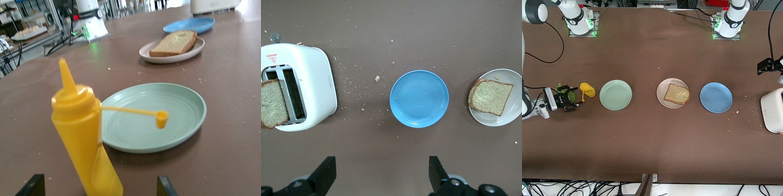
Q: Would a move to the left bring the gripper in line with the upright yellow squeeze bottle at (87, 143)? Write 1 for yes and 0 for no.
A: 1
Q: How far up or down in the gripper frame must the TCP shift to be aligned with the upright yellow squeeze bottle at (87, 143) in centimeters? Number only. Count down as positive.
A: -3.2
